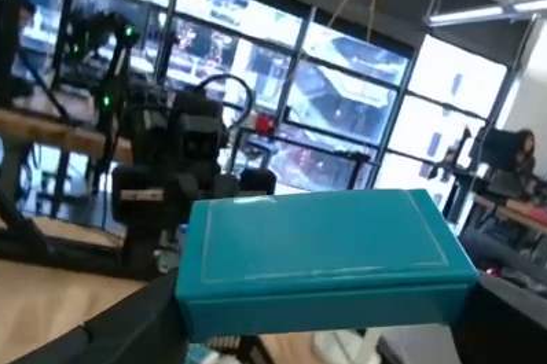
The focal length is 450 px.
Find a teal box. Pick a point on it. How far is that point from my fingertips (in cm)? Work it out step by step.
Where the fingertips would meet: pixel (329, 289), depth ≈ 10.9 cm
Teal box: pixel (322, 267), depth ≈ 9.5 cm
Forward = object depth − fingertip depth = 9.5 − 10.9 = -1.4 cm
Right of the fingertips ≈ -0.3 cm
Down from the fingertips ≈ -0.7 cm
Total distance = √(forward² + right² + down²) = √((-1.4)² + (-0.3)² + (-0.7)²) = 1.6 cm
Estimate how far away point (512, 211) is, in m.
3.342
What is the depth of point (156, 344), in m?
0.082
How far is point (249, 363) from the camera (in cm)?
52.8
